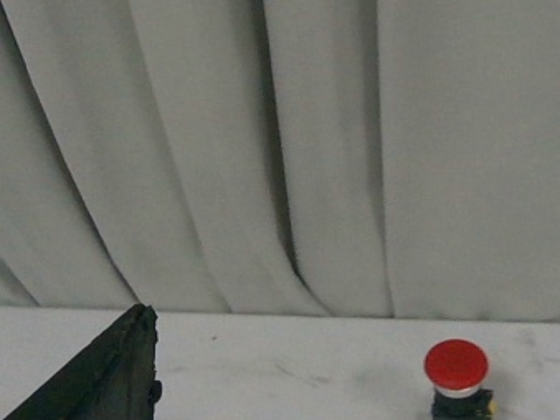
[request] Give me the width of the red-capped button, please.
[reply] roughly 3.7 centimeters
